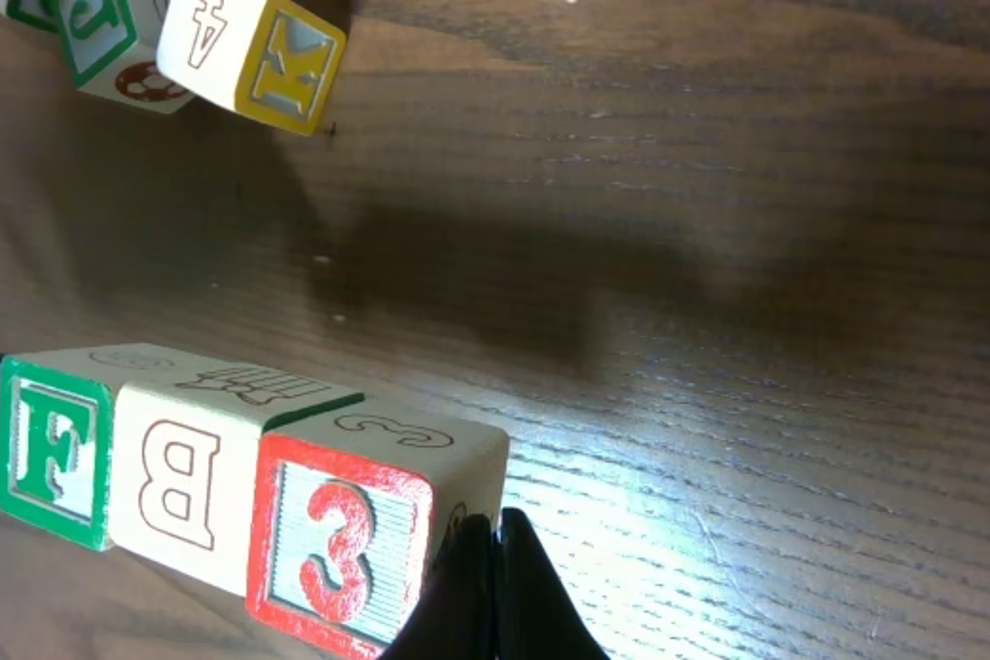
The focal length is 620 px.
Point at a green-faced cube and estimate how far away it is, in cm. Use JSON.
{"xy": [59, 385], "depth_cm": 11.0}
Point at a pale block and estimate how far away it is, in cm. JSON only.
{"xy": [194, 418], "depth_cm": 9.8}
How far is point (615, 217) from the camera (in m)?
0.140
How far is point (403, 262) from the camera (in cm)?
16.5
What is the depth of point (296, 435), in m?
0.093
